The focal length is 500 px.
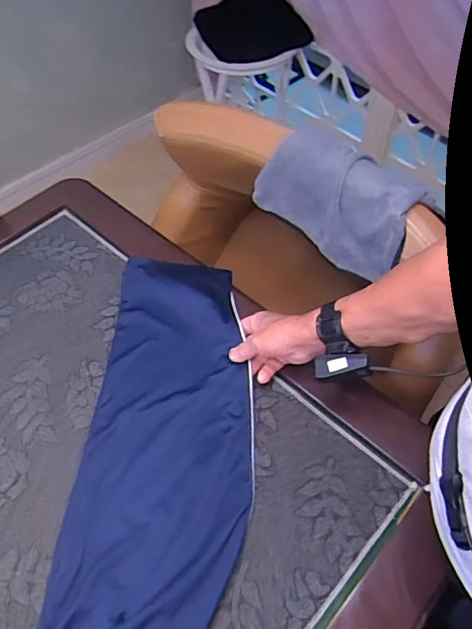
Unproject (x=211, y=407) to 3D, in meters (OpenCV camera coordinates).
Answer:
(-0.034, 0.131, 0.711)

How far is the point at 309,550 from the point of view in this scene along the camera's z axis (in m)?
0.61

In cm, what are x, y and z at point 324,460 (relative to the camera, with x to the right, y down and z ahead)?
(11.7, 19.4, 66.9)

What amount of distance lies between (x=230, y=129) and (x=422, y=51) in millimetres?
1118

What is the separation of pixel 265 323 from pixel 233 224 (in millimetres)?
505

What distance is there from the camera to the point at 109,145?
2063mm

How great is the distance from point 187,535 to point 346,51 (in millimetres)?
1575

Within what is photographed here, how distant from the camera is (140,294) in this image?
32.39 inches

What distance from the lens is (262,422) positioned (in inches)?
27.71

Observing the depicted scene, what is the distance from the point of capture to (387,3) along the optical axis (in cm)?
150.0

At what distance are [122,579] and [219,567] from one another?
113 mm

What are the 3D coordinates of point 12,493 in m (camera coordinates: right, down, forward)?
(-0.295, 0.235, 0.663)

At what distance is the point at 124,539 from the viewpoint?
615 mm

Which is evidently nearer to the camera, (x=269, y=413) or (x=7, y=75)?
(x=269, y=413)

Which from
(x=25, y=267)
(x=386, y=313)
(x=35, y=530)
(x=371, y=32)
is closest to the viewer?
(x=386, y=313)

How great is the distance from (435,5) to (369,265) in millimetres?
1188

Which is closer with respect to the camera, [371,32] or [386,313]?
[386,313]

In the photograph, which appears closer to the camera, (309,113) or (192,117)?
(192,117)

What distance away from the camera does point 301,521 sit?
0.63 m

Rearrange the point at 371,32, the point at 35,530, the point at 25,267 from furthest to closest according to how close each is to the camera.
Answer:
the point at 371,32, the point at 25,267, the point at 35,530

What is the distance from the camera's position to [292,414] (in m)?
0.71

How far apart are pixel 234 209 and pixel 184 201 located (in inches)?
5.14

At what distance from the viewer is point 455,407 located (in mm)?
463
